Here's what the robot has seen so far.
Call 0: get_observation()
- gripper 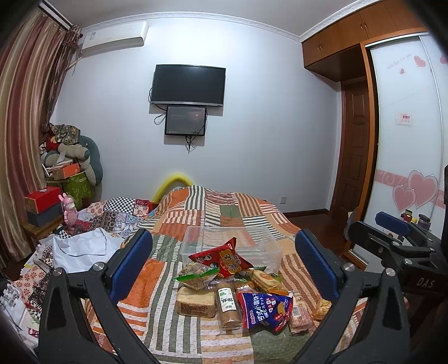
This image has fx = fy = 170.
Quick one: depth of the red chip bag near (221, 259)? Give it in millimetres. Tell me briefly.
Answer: Estimated at 351 millimeters.
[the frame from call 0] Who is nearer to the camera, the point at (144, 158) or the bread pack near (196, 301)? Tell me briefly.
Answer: Going with the bread pack near (196, 301).
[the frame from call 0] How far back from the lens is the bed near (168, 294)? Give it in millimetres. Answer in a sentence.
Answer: It's roughly 310 millimeters from the lens.
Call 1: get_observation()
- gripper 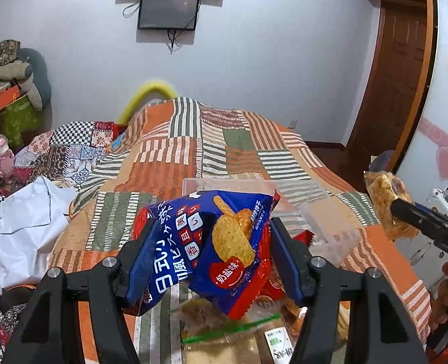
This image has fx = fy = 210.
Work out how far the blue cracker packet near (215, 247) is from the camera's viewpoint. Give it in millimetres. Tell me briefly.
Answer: Depth: 97 millimeters.
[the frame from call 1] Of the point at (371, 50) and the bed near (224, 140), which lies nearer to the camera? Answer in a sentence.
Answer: The bed near (224, 140) is nearer the lens.
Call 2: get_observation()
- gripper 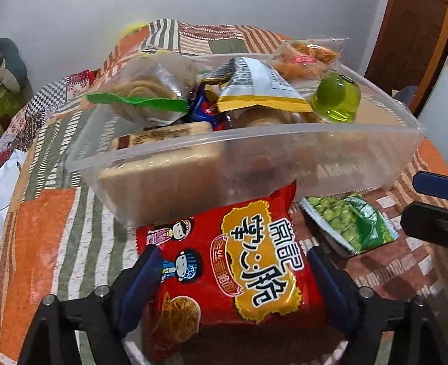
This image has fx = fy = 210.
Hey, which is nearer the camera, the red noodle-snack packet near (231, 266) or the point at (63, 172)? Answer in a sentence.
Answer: The red noodle-snack packet near (231, 266) is in front.
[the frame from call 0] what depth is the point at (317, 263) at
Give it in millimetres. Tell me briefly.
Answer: 81 millimeters, roughly.
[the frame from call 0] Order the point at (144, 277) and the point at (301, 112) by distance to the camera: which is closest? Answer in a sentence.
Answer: Pretty sure it's the point at (144, 277).
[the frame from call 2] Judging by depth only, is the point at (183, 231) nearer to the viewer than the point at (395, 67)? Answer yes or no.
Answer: yes
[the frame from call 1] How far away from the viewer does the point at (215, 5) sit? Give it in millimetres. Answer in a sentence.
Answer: The depth is 1041 millimeters.
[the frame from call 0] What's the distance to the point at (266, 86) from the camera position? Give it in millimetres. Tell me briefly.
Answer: Somewhere near 1711 millimeters.
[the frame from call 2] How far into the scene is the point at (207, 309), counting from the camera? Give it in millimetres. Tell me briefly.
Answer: Depth: 83 millimeters.
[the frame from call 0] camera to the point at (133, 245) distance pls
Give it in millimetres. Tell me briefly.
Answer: Roughly 88 millimeters from the viewpoint.
